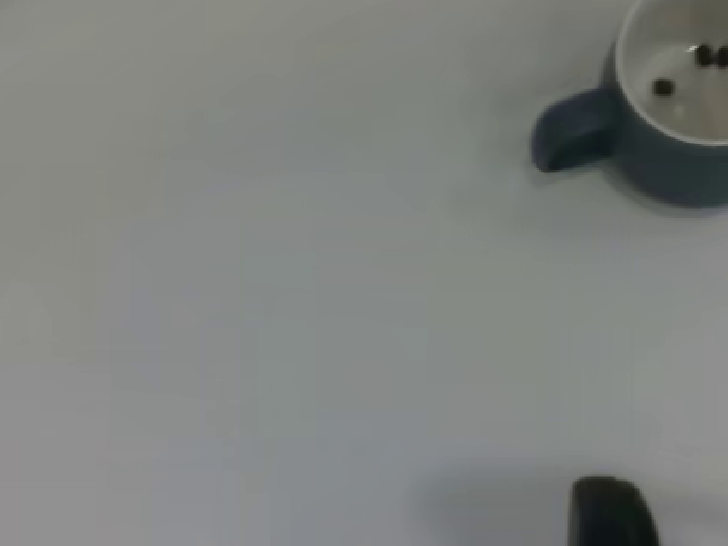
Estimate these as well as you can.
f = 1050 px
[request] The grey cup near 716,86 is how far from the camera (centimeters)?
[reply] 47.9 centimeters
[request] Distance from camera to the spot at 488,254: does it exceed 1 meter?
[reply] no
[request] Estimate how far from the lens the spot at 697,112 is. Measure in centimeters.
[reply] 47.9 centimeters
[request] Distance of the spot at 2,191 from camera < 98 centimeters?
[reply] yes
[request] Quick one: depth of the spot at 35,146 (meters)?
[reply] 0.572 meters
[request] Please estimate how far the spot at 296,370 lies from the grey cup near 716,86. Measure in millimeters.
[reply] 240 millimeters
